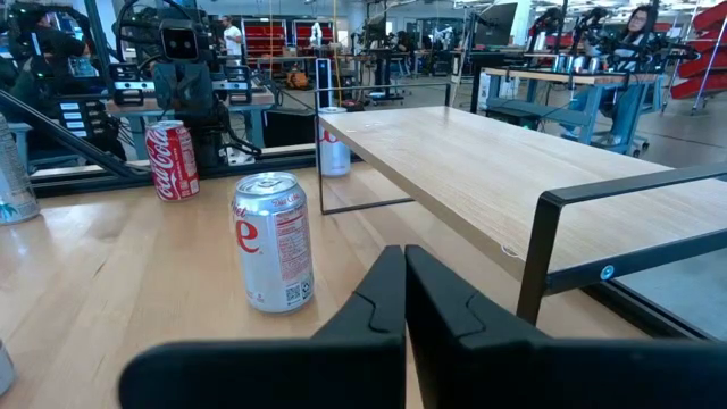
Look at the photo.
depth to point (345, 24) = 122.7 inches
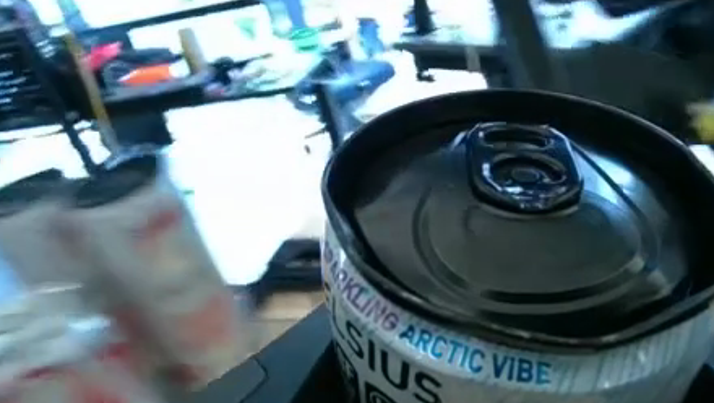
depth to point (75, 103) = 84.5 inches
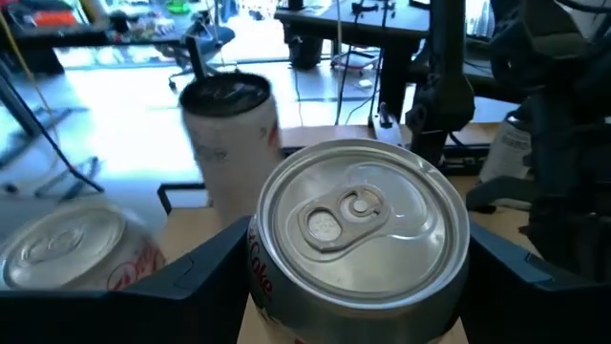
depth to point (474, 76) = 29.4 inches
